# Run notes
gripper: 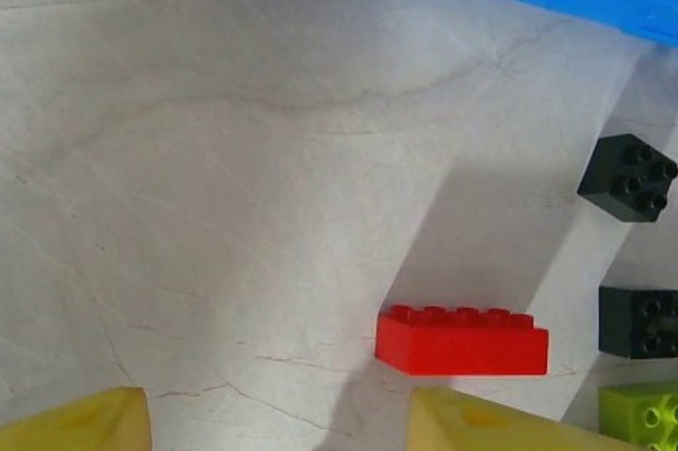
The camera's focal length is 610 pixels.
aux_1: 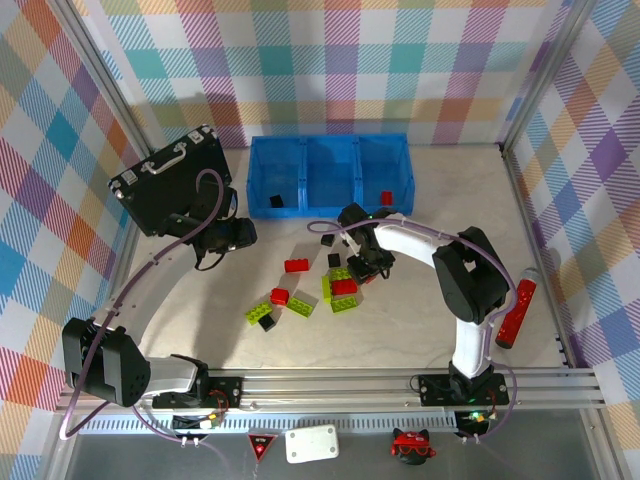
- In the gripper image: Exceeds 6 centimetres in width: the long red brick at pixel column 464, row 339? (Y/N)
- N
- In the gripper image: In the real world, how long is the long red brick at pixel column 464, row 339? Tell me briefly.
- I'd say 7.0 centimetres.
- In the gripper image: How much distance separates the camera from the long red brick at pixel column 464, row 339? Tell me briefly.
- That's 24.1 centimetres.
